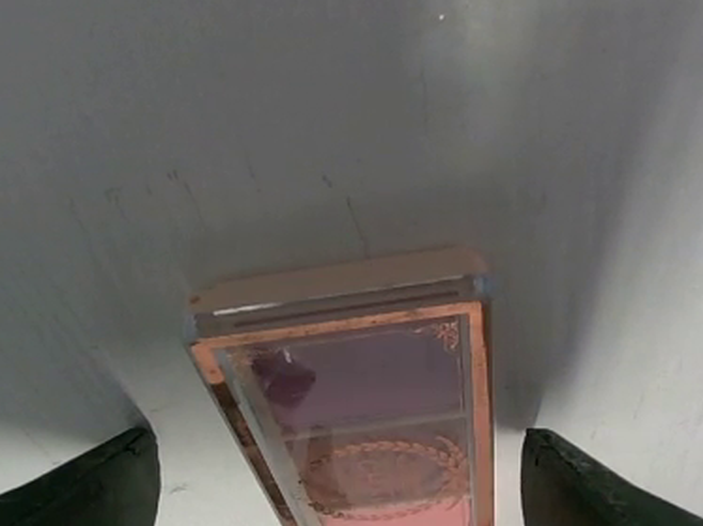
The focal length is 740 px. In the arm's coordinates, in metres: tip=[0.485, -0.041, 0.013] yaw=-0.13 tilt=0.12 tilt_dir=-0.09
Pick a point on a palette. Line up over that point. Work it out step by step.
Palette: at (369, 440)
Where the gripper would land: (335, 443)
Error right in the picture ≈ 0.005 m
Error up in the picture ≈ 0.013 m
Picture right, in the arm's axes = (cos(yaw), sin(yaw)) = (cos(-0.13), sin(-0.13)) = (0.992, -0.130)
Picture up, in the arm's axes = (-sin(yaw), cos(yaw)) = (0.130, 0.992)
Move = error right * picture right + error up * picture up = 0.005 * (0.992, -0.130) + 0.013 * (0.130, 0.992) = (0.007, 0.012) m
Target = tip + move = (0.485, -0.041) + (0.007, 0.012) = (0.492, -0.029) m
Length of the move = sqrt(0.007^2 + 0.012^2) = 0.014 m
Lined up before moving (within 0.02 m)? 0.014 < 0.02, so yes
